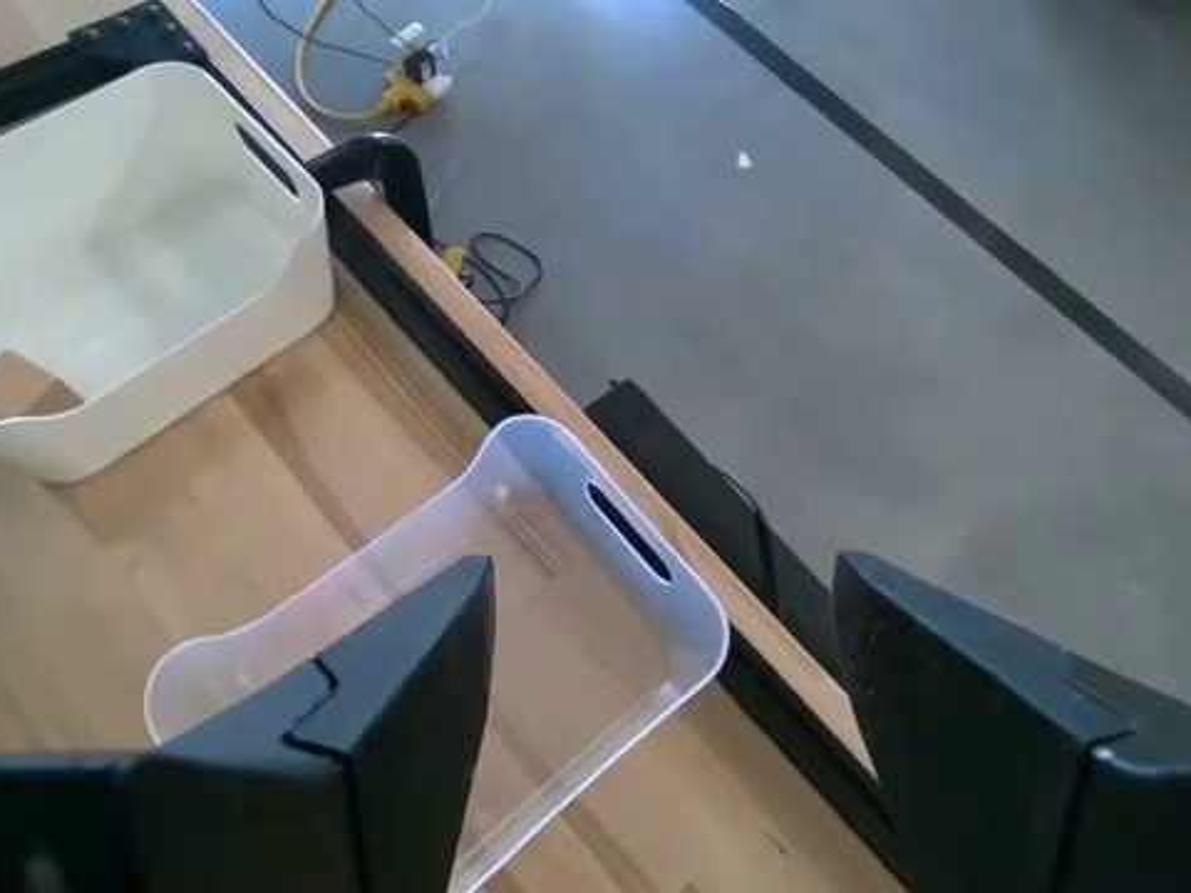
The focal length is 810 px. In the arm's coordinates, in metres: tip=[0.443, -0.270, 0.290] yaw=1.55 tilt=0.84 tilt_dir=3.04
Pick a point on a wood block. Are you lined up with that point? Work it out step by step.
Wood block: at (16, 388)
Where the gripper would land if lowered straight down: (566, 783)
Gap right in the picture ~ -0.271 m
Gap up in the picture ~ 0.169 m
Picture right, in the arm's axes = (cos(yaw), sin(yaw)) = (cos(1.55), sin(1.55)) = (0.021, 1.000)
Picture up, in the arm's axes = (-sin(yaw), cos(yaw)) = (-1.000, 0.021)
Move = gap right * picture right + gap up * picture up = -0.271 * (0.021, 1.000) + 0.169 * (-1.000, 0.021) = (-0.175, -0.267) m
New position = tip + move = (0.443, -0.270) + (-0.175, -0.267) = (0.268, -0.537) m
Length of the move = sqrt((-0.175)**2 + (-0.267)**2) = 0.319 m
Lined up (within 0.02 m)? 0.319 >= 0.02, so no
